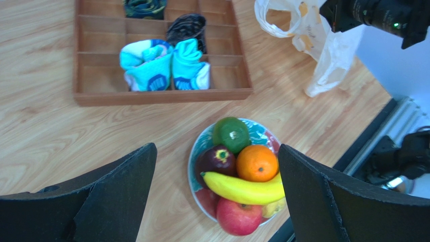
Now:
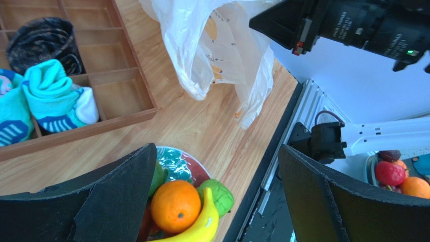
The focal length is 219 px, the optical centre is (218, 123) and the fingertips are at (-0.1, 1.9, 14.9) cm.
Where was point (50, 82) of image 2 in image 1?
[189, 52]
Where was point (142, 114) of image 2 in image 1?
[240, 91]
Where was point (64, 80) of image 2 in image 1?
[197, 53]
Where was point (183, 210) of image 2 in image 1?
[264, 165]
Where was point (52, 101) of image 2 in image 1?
[187, 65]
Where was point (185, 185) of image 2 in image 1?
[267, 149]
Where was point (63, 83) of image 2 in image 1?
[196, 55]
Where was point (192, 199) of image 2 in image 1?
[272, 160]
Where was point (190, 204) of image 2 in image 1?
[270, 163]
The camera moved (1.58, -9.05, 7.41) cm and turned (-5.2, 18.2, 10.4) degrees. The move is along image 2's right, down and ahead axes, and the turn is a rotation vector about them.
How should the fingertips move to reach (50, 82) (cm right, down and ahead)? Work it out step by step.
Same point in image 1: (189, 52)
Lens distortion: small
Without the rotation = (189, 52) rotated by (5.2, -18.2, -10.4) degrees = (93, 34)
Shift in y = 34 - 82 = -48 px
Pixels from centre = 34 - 123 = -89 px
Depth = (focal length * move down - pixels from centre * move ahead) / shift = (219 * (-9.05) - (-89) * 7.41) / (-48) = (-1981.95 - (-659.49)) / (-48) = -1322.46 / (-48) = 27.6 cm
Right of the camera: about -21.5 cm
Down from the camera: about -5.2 cm
Offset = (right, down, depth) - fingertips = (-21.5, -5.2, 27.6) - (-0.1, 1.9, 14.9) = (-21.4, -7.1, 12.7) cm
If I closed now, would that point be between the fingertips? no
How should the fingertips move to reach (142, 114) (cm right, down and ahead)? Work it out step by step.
Same point in image 1: (240, 91)
Lens distortion: small
Without the rotation = (240, 91) rotated by (5.2, -18.2, -10.4) degrees = (161, 72)
Shift in y = 72 - 114 = -42 px
Pixels from centre = 72 - 123 = -51 px
Depth = (focal length * move down - pixels from centre * move ahead) / shift = (219 * (-9.05) - (-51) * 7.41) / (-42) = (-1981.95 - (-377.91)) / (-42) = -1604.04 / (-42) = 38.2 cm
Right of the camera = (x - centre x) * depth / focal length = (142 - 218) * 38.2 / 219 = -13.3 cm
Down from the camera = (y - centre y) * depth / focal length = (114 - 123) * 38.2 / 219 = -1.6 cm
Offset = (right, down, depth) - fingertips = (-13.3, -1.6, 38.2) - (-0.1, 1.9, 14.9) = (-13.2, -3.5, 23.3) cm
If I closed now, would that point be between the fingertips? no
